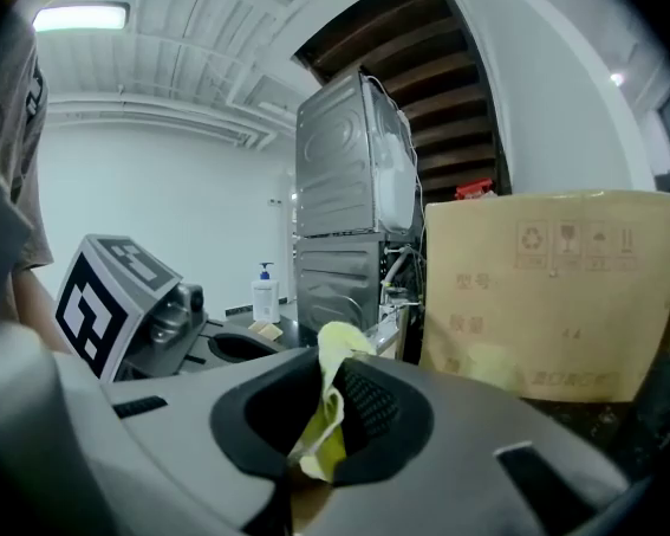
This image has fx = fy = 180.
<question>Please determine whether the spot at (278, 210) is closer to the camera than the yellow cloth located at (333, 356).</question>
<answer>No.</answer>
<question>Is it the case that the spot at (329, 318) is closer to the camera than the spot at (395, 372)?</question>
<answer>No.</answer>
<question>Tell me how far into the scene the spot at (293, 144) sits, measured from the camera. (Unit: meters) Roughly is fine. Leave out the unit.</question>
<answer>2.4</answer>
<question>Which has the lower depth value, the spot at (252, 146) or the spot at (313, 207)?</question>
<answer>spot at (313, 207)</answer>
